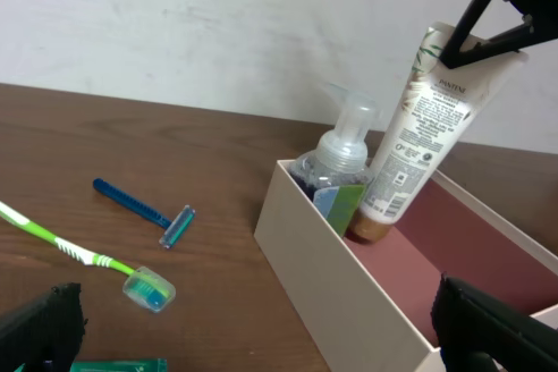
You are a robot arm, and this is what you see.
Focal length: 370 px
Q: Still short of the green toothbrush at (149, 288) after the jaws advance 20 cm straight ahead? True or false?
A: false
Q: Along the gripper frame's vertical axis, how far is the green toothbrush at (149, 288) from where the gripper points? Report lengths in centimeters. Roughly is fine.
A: The TCP, moving up or down in the gripper's own frame to center on the green toothbrush at (149, 288), needs to go 14 cm down.
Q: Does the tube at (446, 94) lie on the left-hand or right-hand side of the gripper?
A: From what I can see, right.
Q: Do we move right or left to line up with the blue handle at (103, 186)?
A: From what I can see, left.
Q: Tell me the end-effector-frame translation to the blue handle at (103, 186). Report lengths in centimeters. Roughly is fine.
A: In the gripper's frame, the offset from the fingertips to the blue handle at (103, 186) is 15 cm to the left, 11 cm down and 26 cm forward.
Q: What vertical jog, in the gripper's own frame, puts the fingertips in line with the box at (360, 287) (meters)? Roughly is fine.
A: The TCP, moving up or down in the end effector's frame to center on the box at (360, 287), needs to go 0.10 m down.
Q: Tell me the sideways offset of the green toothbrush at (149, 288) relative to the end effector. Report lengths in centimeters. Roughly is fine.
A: Roughly 8 cm to the left.
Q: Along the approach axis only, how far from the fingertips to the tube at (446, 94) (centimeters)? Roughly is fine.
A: Around 23 cm to go.
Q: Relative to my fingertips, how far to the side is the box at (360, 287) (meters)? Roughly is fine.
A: 0.07 m to the right to line up with the box at (360, 287).
